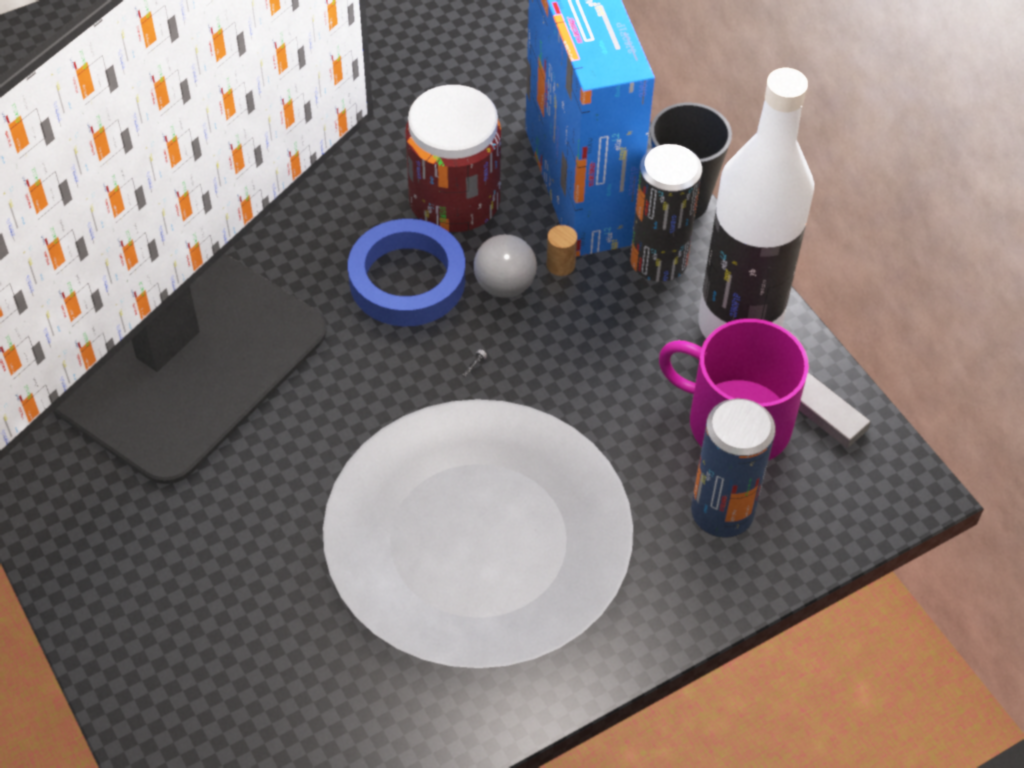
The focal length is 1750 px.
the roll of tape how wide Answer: 0.3 ft.
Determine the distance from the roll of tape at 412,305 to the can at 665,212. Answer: 0.8 ft.
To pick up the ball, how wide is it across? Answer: 0.2 ft.
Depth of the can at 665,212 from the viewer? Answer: 5.0 ft.
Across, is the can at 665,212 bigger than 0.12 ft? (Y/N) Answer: Y.
